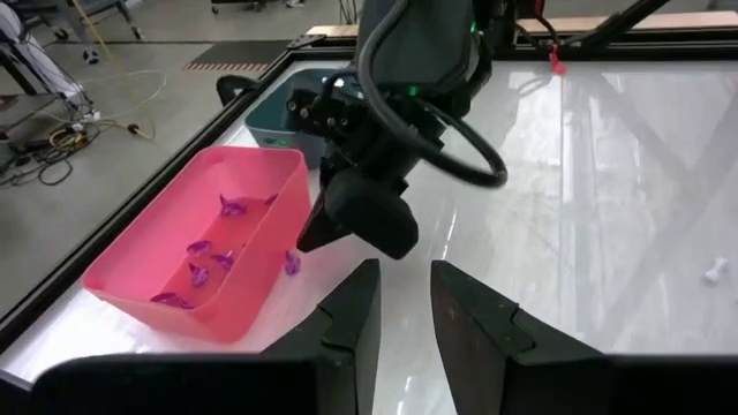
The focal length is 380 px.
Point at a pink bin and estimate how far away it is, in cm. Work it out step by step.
Position in the image: (140, 270)
Endpoints: (154, 200), (280, 270)
Size in the image = sqrt((280 - 154)^2 + (270 - 200)^2) = 144 px
True size ≈ 13.6 cm
Depth = focal length * true size / size in the image = 380 * 13.6 / 144 = 35.9 cm
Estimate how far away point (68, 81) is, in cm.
275.2
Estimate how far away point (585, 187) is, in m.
0.37
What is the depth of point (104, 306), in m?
0.35
